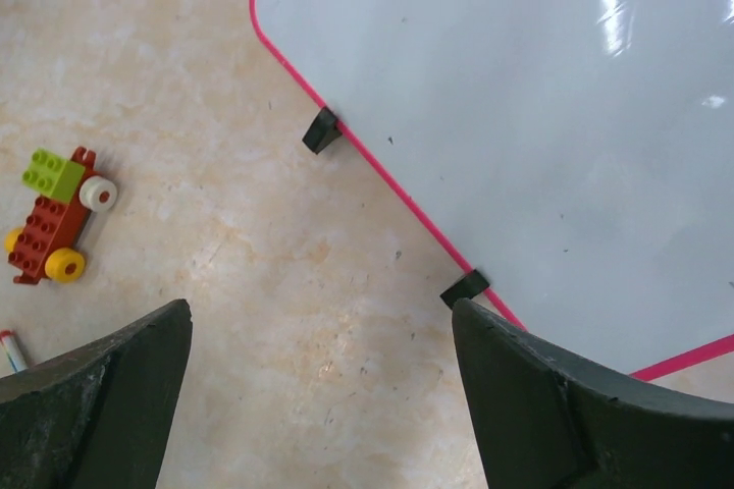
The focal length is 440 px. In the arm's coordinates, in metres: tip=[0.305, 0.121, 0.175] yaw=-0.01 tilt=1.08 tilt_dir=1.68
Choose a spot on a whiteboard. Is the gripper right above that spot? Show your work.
Whiteboard: pixel (558, 119)
Spot straight below the gripper: (378, 323)
Error right in the picture ≈ 0.096 m
Error up in the picture ≈ 0.089 m
Picture right, in the arm's axes = (cos(yaw), sin(yaw)) = (cos(-0.01), sin(-0.01)) = (1.000, -0.010)
Picture up, in the arm's axes = (-sin(yaw), cos(yaw)) = (0.010, 1.000)
Move = error right × picture right + error up × picture up = 0.096 × (1.000, -0.010) + 0.089 × (0.010, 1.000) = (0.097, 0.088) m
Goal = tip + move = (0.305, 0.121) + (0.097, 0.088) = (0.402, 0.209) m
Length of the move = √(0.097² + 0.088²) = 0.131 m
Lined up (within 0.02 m)? 0.131 ≥ 0.02, so no
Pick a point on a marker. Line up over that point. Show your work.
Marker: pixel (5, 336)
Spot straight below the gripper: (378, 323)
Error right in the picture ≈ -0.318 m
Error up in the picture ≈ -0.010 m
Picture right, in the arm's axes = (cos(yaw), sin(yaw)) = (cos(-0.01), sin(-0.01)) = (1.000, -0.010)
Picture up, in the arm's axes = (-sin(yaw), cos(yaw)) = (0.010, 1.000)
Move = error right × picture right + error up × picture up = -0.318 × (1.000, -0.010) + (-0.010) × (0.010, 1.000) = (-0.318, -0.007) m
Goal = tip + move = (0.305, 0.121) + (-0.318, -0.007) = (-0.013, 0.114) m
Length of the move = √((-0.318)² + (-0.007)²) = 0.318 m
Lined up already (within 0.02 m)? 0.318 ≥ 0.02, so no
